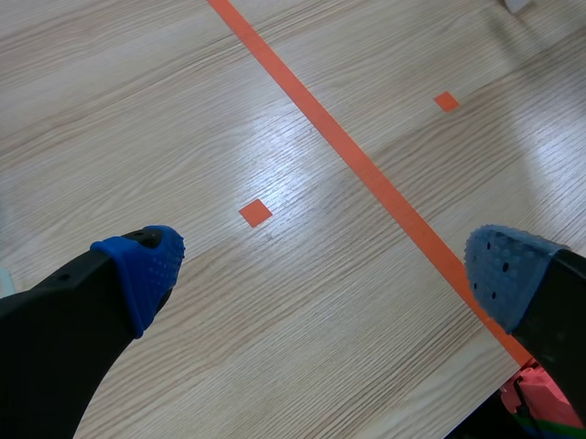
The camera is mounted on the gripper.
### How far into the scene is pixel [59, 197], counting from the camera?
11.7 inches

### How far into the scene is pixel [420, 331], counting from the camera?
10.3 inches

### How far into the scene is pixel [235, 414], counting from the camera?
9.5 inches

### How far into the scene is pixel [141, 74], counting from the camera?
13.5 inches

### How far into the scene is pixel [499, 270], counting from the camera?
3.6 inches

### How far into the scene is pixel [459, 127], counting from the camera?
12.8 inches

